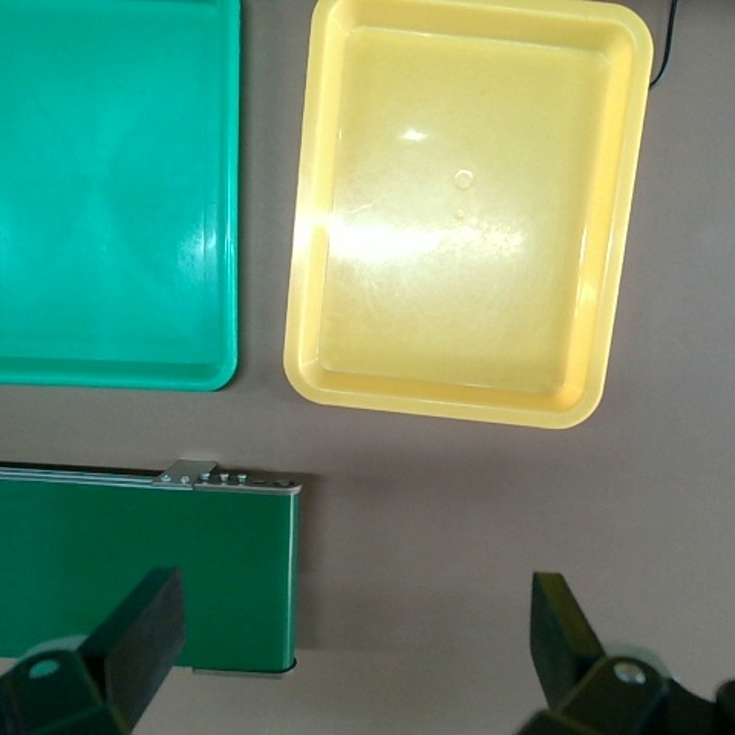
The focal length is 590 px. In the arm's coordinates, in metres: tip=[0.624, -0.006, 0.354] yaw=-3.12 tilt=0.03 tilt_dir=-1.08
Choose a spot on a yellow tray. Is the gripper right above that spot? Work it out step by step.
Yellow tray: pixel (460, 207)
Spot straight below the gripper: (390, 404)
Offset right in the image: about 0.062 m
Offset up in the image: about 0.163 m
Image right, in the arm's axes = (cos(yaw), sin(yaw)) = (cos(-3.12), sin(-3.12)) = (-1.000, -0.022)
Image up, in the arm's axes = (-sin(yaw), cos(yaw)) = (0.022, -1.000)
Move = offset right * image right + offset up * image up = 0.062 * (-1.000, -0.022) + 0.163 * (0.022, -1.000) = (-0.058, -0.164) m
New position = tip + move = (0.624, -0.006) + (-0.058, -0.164) = (0.566, -0.170) m
Distance to move = sqrt((-0.058)^2 + (-0.164)^2) = 0.174 m
Lined up (within 0.02 m)? 0.174 >= 0.02, so no
